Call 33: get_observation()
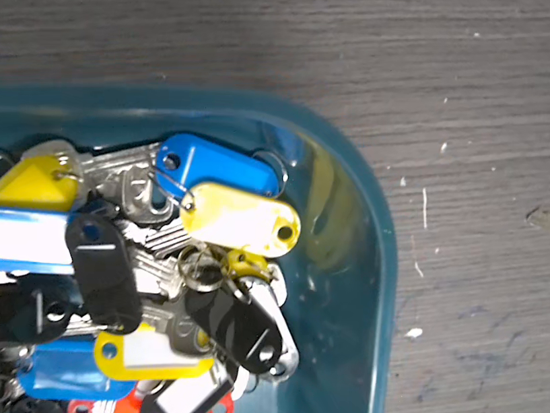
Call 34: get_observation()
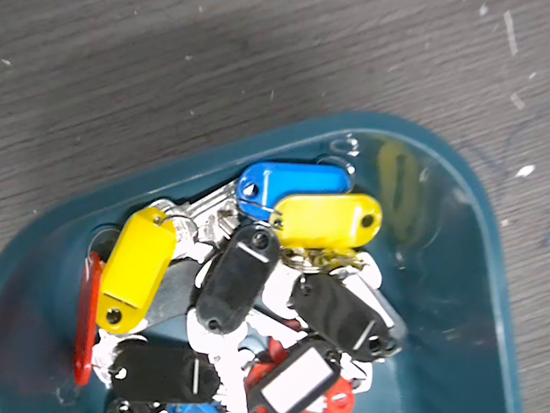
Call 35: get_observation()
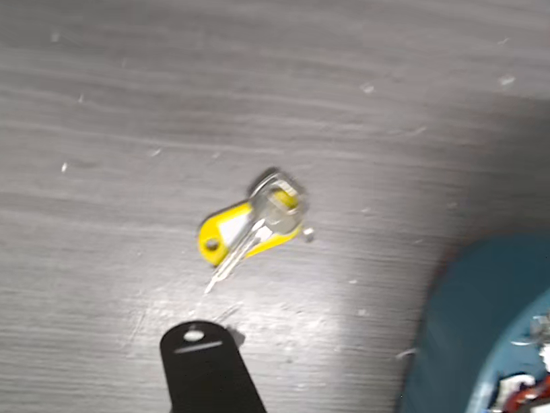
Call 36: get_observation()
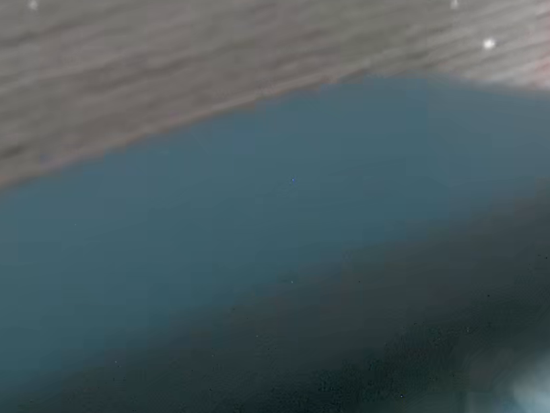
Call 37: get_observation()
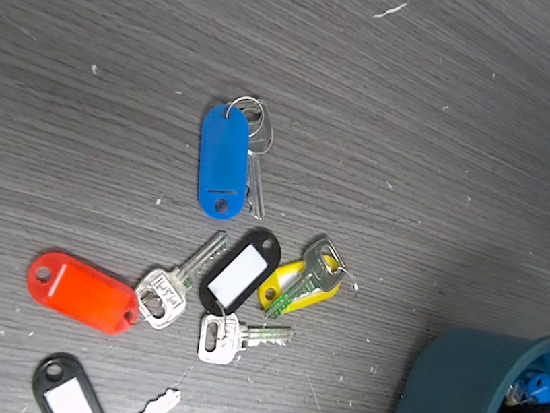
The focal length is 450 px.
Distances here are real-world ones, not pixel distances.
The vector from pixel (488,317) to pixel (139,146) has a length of 24 cm.
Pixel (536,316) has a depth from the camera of 33 cm.
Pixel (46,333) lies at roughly 18 cm from the camera.
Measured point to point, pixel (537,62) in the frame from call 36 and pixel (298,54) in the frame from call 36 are 5 cm apart.
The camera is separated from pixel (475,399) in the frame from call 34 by 17 cm.
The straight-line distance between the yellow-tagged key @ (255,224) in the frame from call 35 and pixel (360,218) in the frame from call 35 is 5 cm.
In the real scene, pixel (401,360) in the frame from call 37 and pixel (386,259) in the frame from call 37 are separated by 6 cm, point to point.
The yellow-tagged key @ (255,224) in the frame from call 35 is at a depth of 20 cm.
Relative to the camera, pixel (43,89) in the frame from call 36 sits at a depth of 6 cm.
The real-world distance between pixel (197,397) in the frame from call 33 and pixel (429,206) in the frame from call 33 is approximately 13 cm.
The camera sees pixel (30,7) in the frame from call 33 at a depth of 15 cm.
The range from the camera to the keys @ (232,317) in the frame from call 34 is 18 cm.
